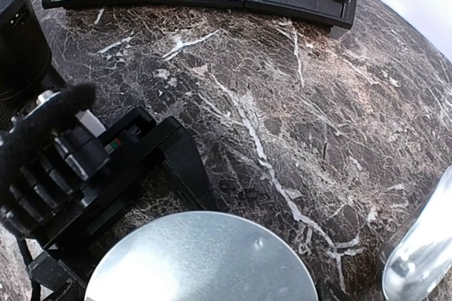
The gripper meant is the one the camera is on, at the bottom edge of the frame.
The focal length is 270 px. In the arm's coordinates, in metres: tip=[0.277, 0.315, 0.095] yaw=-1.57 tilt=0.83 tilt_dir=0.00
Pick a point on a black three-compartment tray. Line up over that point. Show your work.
Black three-compartment tray: pixel (187, 0)
Going straight down, the gripper lands at: (196, 298)
Error right in the picture ≈ -0.009 m
Error up in the picture ≈ 0.266 m
Picture right, in the arm's axes = (cos(yaw), sin(yaw)) = (cos(-1.57), sin(-1.57)) = (0.001, -1.000)
Picture up, in the arm's axes = (-sin(yaw), cos(yaw)) = (1.000, 0.001)
Move = error right × picture right + error up × picture up = -0.009 × (0.001, -1.000) + 0.266 × (1.000, 0.001) = (0.266, 0.009) m
Goal = tip + move = (0.277, 0.315) + (0.266, 0.009) = (0.543, 0.324) m
Length of the move = √(0.266² + 0.009²) = 0.266 m
Lined up already (within 0.02 m)? 0.266 ≥ 0.02, so no
